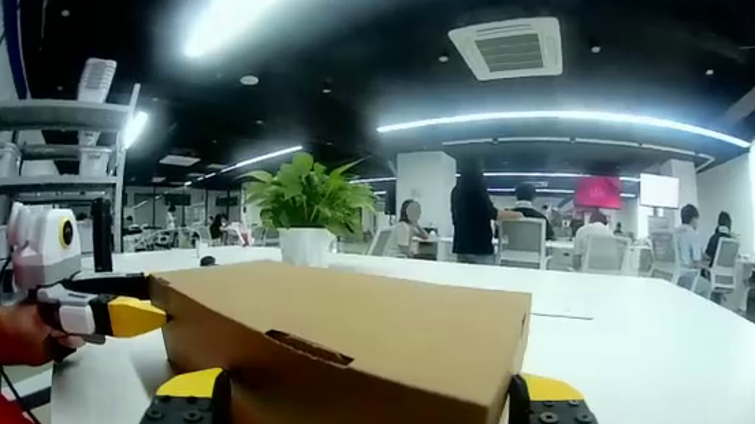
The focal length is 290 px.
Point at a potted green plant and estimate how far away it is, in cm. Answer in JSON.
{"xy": [311, 203], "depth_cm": 75.4}
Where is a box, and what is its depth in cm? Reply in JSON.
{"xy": [371, 379], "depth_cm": 7.8}
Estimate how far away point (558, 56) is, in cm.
166.7
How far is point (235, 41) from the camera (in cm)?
200.9
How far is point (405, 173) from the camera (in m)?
4.952
